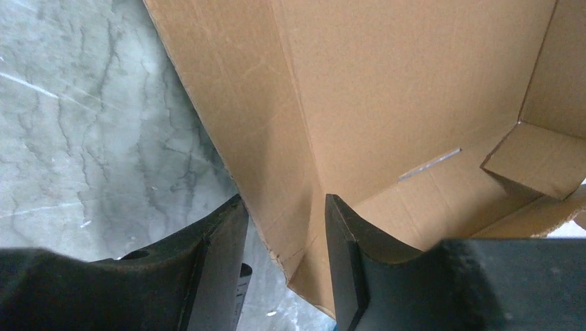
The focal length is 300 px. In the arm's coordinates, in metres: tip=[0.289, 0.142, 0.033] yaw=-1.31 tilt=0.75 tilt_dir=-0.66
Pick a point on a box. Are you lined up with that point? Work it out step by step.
Box: pixel (395, 103)
Going straight down, the gripper lands at: (279, 195)
Error right in the picture ≈ 0.082 m
Error up in the picture ≈ 0.037 m
Picture right, in the arm's axes = (cos(yaw), sin(yaw)) = (cos(-1.31), sin(-1.31)) = (0.258, -0.966)
Picture up, in the arm's axes = (-sin(yaw), cos(yaw)) = (0.966, 0.258)
Move = error right · picture right + error up · picture up = 0.082 · (0.258, -0.966) + 0.037 · (0.966, 0.258) = (0.057, -0.070) m
New position = tip + move = (0.289, 0.142) + (0.057, -0.070) = (0.346, 0.072) m
Distance to move = √(0.057² + (-0.070)²) = 0.090 m
Lined up (within 0.02 m)? 0.090 ≥ 0.02, so no
